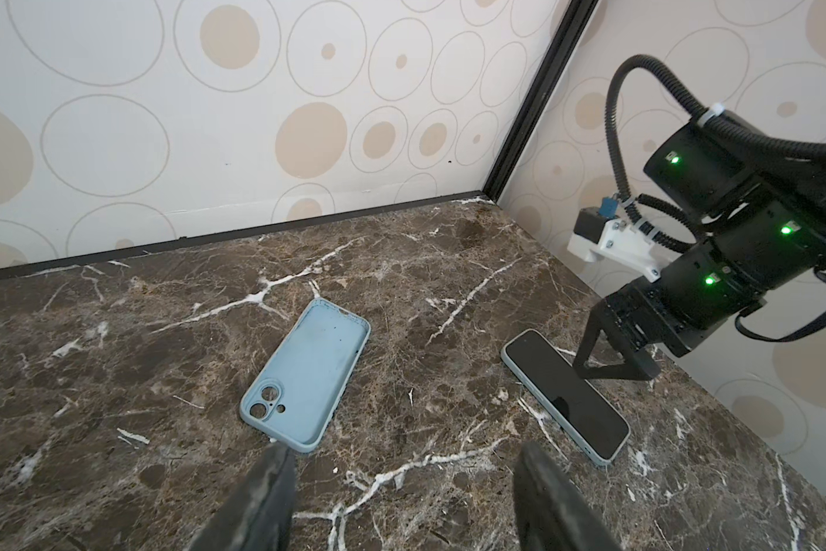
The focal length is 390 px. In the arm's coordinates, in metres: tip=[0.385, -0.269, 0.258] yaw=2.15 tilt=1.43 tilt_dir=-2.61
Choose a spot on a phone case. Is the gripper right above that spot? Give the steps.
Phone case: at (296, 389)
Where the gripper would land: below the image
Gap right in the image ≈ -0.025 m
Gap up in the image ≈ 0.179 m
Image right, in the arm's axes = (cos(yaw), sin(yaw)) = (cos(2.15), sin(2.15)) = (-0.547, 0.837)
Image up, in the arm's axes = (-sin(yaw), cos(yaw)) = (-0.837, -0.547)
Move = gap right × image right + gap up × image up = -0.025 × (-0.547, 0.837) + 0.179 × (-0.837, -0.547) = (-0.136, -0.119) m
Target = tip + move = (0.385, -0.269) + (-0.136, -0.119) = (0.249, -0.388) m
Length of the move = √((-0.136)² + (-0.119)²) = 0.181 m
Lined up (within 0.02 m)? 0.181 ≥ 0.02, so no
